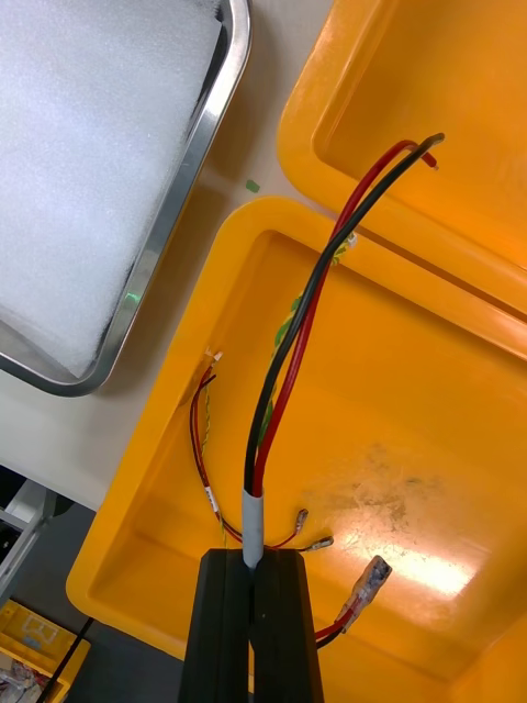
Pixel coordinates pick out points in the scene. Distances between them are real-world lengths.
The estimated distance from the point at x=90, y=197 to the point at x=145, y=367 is 0.114 metres.
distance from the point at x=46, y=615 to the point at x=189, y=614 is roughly 1.701 metres
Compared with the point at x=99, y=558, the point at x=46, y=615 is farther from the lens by 1.341 metres.
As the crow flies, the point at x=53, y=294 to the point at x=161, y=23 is 0.167 metres.
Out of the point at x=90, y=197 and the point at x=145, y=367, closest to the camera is the point at x=90, y=197.
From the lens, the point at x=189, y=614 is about 0.314 metres away.
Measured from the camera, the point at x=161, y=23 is 0.220 metres away.
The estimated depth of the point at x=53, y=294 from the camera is 0.280 metres.
